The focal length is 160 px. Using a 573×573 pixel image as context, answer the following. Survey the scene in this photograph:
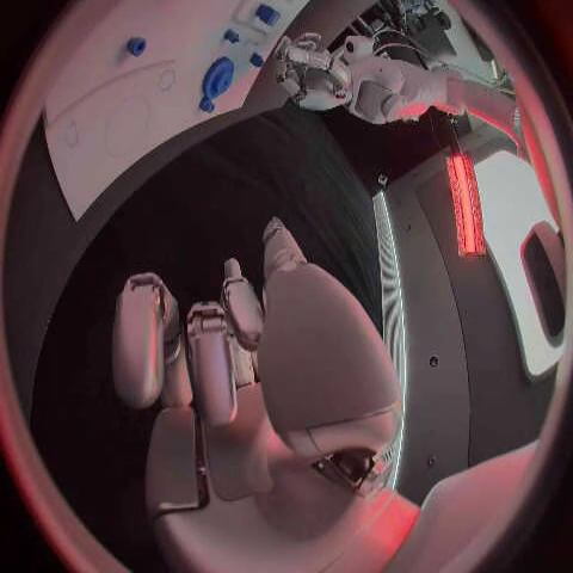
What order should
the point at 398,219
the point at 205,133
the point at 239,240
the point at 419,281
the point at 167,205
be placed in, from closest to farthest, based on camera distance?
the point at 205,133
the point at 167,205
the point at 239,240
the point at 419,281
the point at 398,219

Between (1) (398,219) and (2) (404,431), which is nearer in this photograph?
(2) (404,431)

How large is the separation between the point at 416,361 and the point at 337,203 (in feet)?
3.914

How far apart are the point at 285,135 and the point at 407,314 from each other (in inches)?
61.35

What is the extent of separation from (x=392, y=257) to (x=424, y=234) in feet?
1.461

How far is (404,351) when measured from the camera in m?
1.045

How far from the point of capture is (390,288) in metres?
1.352

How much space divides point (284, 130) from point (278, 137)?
0.158 meters

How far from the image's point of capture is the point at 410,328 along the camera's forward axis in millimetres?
1097

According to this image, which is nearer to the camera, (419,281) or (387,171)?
(419,281)

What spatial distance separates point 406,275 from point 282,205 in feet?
4.547

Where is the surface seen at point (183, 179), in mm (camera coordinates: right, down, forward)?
(-375, -324, 496)

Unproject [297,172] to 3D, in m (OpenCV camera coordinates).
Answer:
(0.104, -0.600, 0.964)

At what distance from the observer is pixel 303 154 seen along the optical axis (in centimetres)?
109.0

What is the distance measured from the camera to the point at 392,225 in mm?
1775

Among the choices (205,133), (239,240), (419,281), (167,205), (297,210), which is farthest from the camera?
(419,281)

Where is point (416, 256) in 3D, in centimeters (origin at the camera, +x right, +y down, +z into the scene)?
(139.3, -24.9, 132.8)

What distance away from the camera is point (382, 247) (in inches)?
63.82

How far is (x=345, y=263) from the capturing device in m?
1.040

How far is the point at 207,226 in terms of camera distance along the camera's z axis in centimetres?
52.5

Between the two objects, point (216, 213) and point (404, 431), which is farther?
point (404, 431)

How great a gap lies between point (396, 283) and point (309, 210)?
3.674ft

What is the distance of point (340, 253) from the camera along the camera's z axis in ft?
3.390
